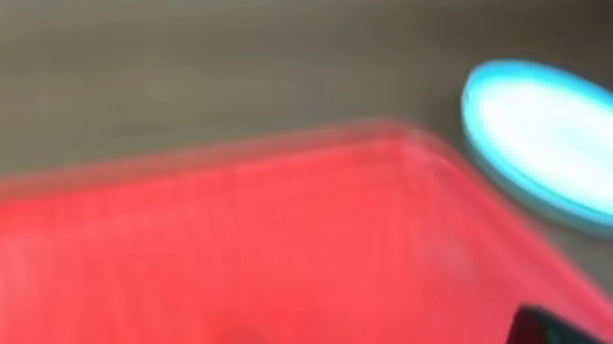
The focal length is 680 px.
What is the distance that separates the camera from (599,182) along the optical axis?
0.614 metres

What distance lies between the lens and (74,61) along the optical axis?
21.51 inches

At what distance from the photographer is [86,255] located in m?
0.399

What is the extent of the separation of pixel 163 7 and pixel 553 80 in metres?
0.382

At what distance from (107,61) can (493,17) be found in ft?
1.583

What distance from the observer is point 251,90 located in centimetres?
58.6

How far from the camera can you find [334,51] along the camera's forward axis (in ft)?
2.223

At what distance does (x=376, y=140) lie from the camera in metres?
0.573

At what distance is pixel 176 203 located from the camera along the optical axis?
0.455 meters

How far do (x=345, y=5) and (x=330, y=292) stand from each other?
16.43 inches

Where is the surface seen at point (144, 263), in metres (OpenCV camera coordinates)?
(-0.099, 0.056, 0.409)

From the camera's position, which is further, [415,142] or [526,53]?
[526,53]

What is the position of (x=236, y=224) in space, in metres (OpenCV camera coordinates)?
(-0.048, 0.034, 0.458)

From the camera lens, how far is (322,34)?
2.287ft

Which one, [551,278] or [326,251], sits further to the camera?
[551,278]

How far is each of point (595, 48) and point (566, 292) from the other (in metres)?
0.437

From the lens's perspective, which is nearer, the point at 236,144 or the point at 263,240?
the point at 263,240

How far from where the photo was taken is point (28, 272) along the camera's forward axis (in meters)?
0.377

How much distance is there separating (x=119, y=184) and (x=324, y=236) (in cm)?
14.3

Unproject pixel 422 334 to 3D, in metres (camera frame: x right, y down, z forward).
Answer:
(0.065, 0.096, 0.437)

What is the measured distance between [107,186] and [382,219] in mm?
196

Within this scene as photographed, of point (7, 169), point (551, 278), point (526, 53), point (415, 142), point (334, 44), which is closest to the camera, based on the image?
point (7, 169)

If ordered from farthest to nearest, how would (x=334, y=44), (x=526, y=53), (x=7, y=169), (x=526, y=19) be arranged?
(x=526, y=19) → (x=526, y=53) → (x=334, y=44) → (x=7, y=169)
